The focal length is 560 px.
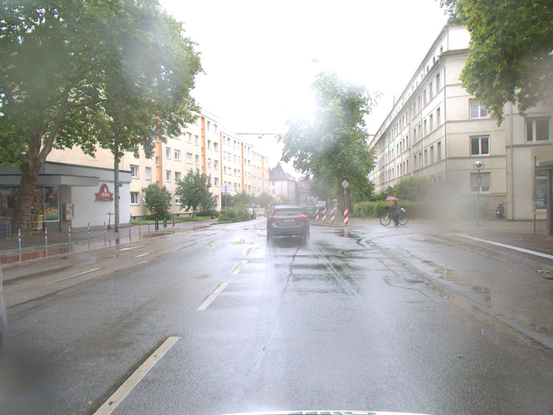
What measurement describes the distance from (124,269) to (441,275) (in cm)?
765

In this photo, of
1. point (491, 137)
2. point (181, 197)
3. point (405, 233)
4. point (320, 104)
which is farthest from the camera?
point (181, 197)

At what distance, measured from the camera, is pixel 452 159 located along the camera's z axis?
47249 millimetres

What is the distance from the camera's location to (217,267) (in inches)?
564

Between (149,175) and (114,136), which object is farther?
(149,175)

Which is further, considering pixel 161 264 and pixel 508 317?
pixel 161 264

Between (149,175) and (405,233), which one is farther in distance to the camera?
(149,175)

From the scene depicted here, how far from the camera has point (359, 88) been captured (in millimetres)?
62515

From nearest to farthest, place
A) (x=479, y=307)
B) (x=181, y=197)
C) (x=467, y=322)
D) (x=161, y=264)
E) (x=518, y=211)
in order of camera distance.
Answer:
(x=467, y=322) < (x=479, y=307) < (x=161, y=264) < (x=518, y=211) < (x=181, y=197)

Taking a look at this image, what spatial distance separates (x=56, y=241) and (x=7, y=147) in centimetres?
712

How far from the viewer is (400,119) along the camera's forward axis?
255 feet

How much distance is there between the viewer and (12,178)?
33.3m

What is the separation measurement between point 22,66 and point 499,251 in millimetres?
17817

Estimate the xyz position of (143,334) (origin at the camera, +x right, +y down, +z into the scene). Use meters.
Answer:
(-1.61, 1.46, 6.85)

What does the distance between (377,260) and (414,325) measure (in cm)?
3275

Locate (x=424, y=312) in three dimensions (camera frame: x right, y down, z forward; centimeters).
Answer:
(222, 149, 825)

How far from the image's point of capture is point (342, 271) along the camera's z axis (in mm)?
37089

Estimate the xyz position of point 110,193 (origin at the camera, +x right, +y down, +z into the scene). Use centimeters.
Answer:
(-1277, -100, 4350)

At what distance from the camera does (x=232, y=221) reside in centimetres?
6306

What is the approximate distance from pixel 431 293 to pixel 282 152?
58.0 meters

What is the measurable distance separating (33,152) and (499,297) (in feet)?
88.3

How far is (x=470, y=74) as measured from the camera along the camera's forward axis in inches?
667

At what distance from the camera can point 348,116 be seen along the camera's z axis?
2727 inches
